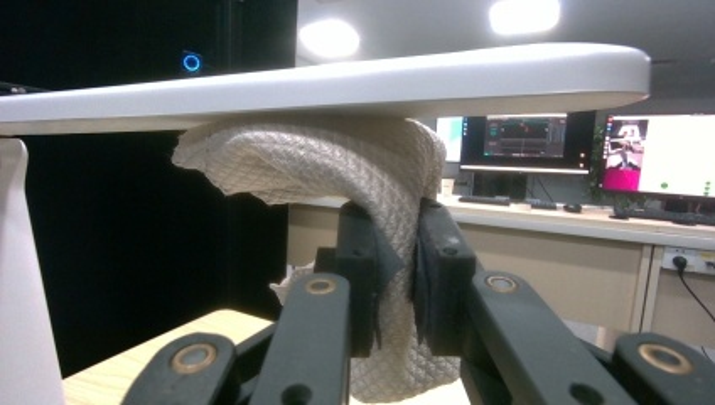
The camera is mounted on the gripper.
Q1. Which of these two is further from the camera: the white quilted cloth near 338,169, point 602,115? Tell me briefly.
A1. Point 602,115 is further away.

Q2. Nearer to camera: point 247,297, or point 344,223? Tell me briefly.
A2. Closer: point 344,223

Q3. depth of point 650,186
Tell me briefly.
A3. Roughly 161 centimetres.

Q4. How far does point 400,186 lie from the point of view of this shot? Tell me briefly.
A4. Point 400,186 sits about 9 centimetres away.

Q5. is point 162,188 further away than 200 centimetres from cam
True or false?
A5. False

